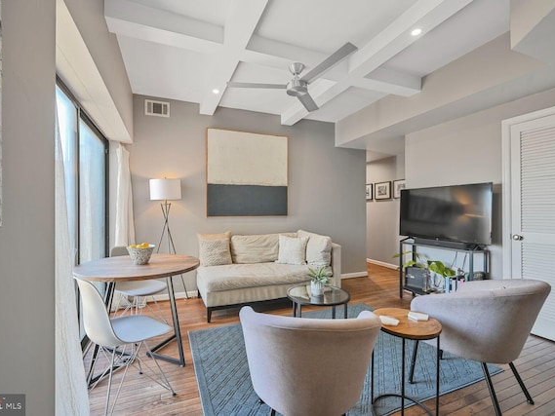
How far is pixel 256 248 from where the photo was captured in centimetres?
403

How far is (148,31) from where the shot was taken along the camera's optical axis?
2.13m

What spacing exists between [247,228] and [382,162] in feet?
13.4

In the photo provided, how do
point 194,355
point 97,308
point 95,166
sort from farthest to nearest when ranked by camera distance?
point 95,166, point 194,355, point 97,308

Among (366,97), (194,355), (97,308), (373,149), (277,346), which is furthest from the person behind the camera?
(373,149)

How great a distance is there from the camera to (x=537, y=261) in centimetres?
280

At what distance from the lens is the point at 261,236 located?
4186mm

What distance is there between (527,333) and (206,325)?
2761 mm

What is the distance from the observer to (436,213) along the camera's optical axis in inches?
142

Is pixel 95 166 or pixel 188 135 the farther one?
pixel 188 135

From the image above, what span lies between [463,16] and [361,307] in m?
3.23

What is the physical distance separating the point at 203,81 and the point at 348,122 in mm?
2529

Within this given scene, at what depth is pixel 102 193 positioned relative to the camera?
3.40 metres

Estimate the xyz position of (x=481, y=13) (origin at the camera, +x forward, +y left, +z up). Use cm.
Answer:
(218, -165, 158)

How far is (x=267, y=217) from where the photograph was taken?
4.47 m

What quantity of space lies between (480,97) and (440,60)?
58 centimetres

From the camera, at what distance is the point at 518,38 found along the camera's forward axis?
1.91 m

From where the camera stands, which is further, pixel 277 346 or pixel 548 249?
pixel 548 249

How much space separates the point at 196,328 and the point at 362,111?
12.9 feet

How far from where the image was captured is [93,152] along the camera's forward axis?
2.90 m

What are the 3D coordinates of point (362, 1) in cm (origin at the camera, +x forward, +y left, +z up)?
(204, -65, 159)

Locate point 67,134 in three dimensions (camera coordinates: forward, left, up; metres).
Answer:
(2.06, 1.69, 0.59)

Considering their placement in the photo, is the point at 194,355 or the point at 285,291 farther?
the point at 285,291
